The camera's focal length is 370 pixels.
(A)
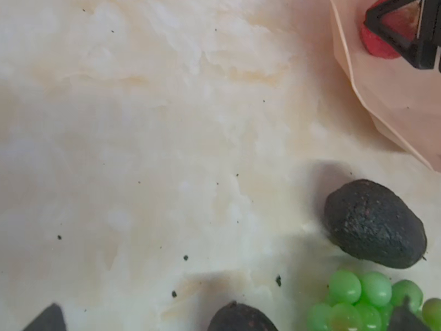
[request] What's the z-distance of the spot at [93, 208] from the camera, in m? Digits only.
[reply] 0.220
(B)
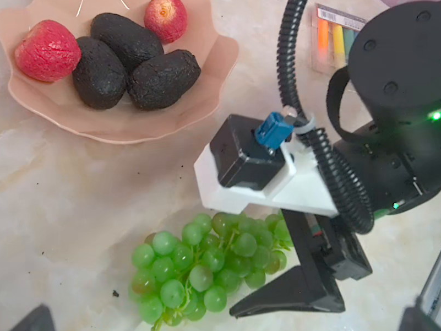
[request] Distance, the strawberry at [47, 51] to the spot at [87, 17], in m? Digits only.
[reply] 0.126
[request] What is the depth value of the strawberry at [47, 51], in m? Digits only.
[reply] 0.336
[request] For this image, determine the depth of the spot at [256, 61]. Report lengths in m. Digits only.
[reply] 0.512
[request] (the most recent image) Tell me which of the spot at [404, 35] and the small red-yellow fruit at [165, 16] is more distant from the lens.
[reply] small red-yellow fruit at [165, 16]
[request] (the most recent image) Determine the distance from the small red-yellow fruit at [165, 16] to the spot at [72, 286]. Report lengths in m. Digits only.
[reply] 0.278
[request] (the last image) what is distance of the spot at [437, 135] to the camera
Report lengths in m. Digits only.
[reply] 0.184
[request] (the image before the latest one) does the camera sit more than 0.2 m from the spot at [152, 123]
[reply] yes
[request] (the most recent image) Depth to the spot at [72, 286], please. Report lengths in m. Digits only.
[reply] 0.331
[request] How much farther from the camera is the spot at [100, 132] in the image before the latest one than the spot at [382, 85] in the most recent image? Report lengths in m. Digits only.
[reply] 0.052
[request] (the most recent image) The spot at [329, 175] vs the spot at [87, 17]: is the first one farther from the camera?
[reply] no
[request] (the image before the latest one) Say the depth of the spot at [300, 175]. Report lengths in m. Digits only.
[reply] 0.290
